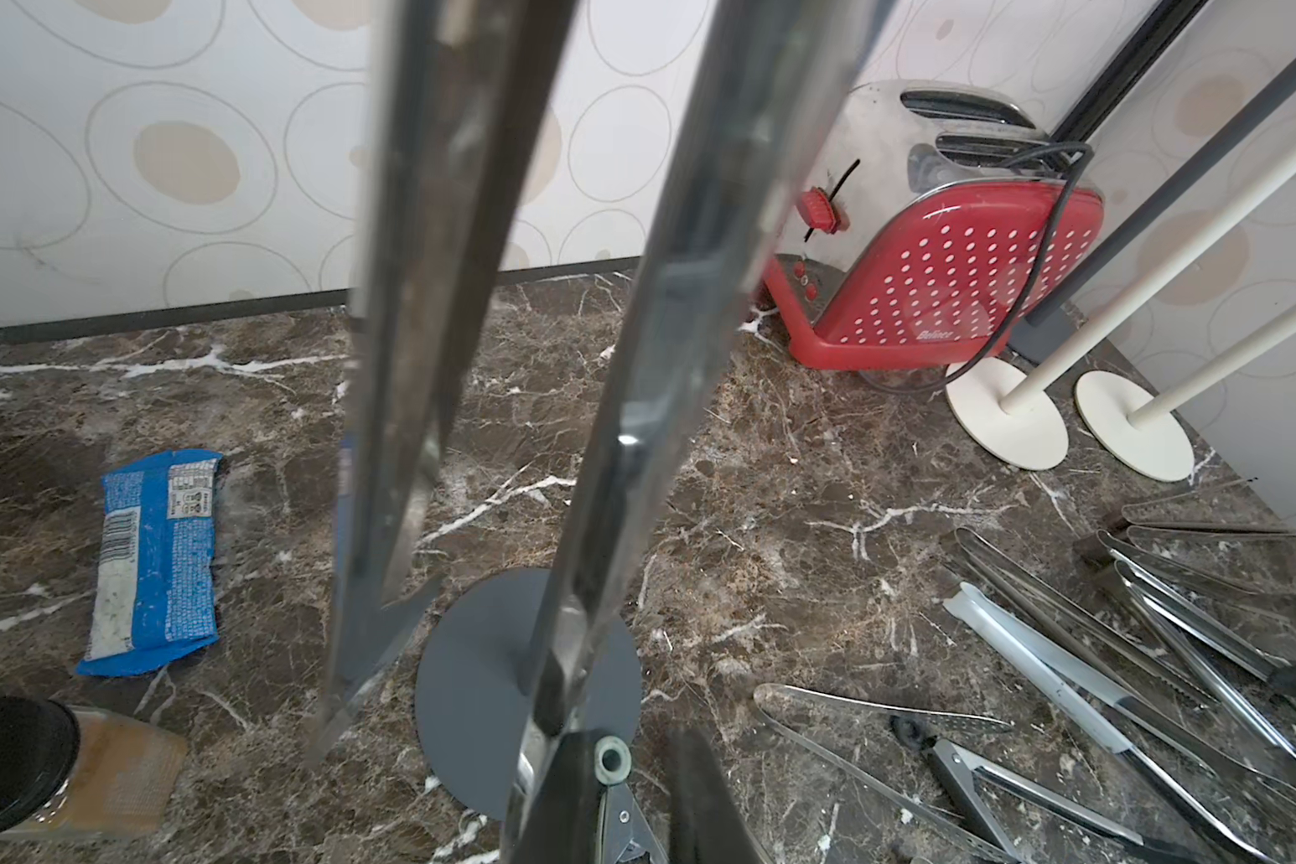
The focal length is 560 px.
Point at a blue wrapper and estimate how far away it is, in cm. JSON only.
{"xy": [153, 559], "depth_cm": 33.0}
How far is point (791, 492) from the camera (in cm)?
48.1
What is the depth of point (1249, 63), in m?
0.615
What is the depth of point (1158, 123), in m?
0.691
